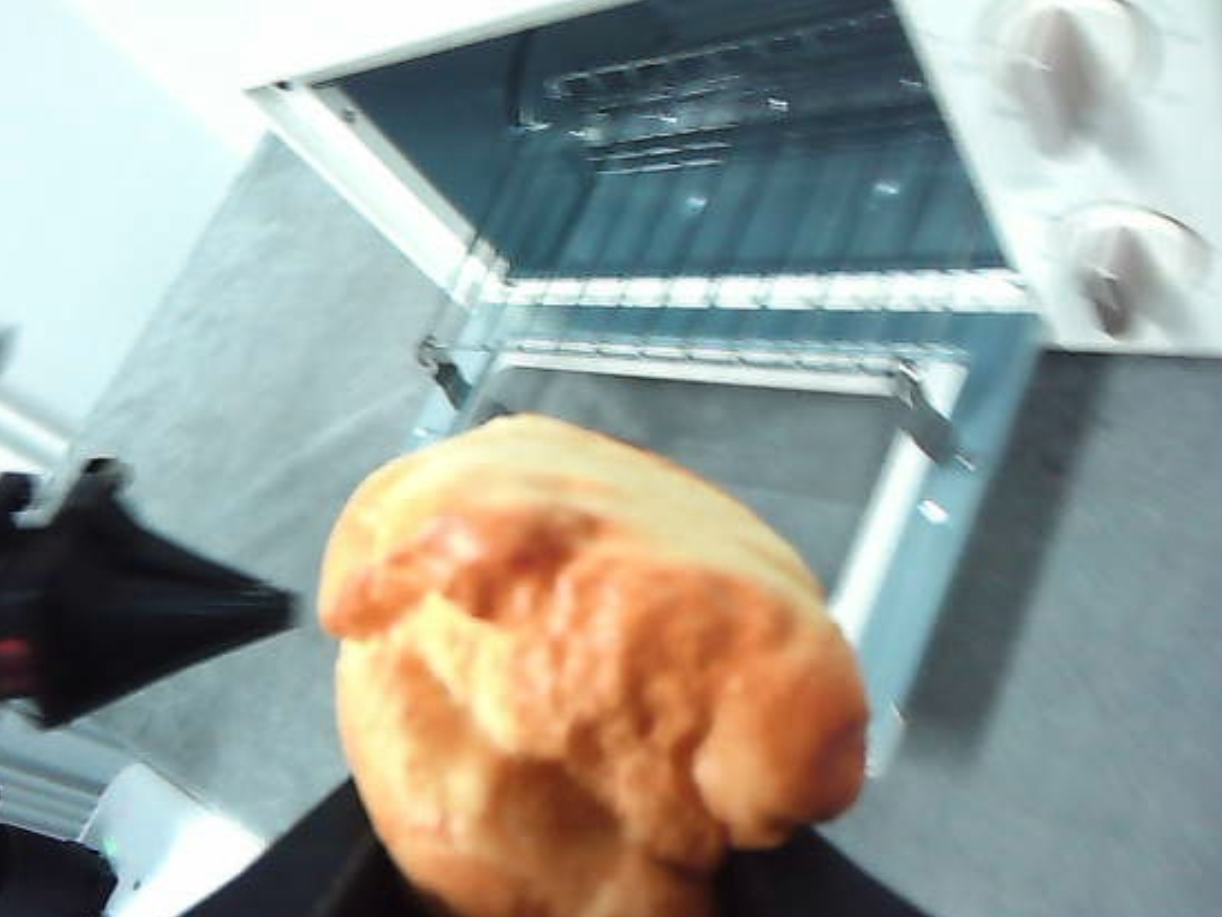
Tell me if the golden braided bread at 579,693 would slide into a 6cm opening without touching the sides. yes
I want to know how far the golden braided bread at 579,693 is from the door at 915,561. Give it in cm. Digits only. 26.9
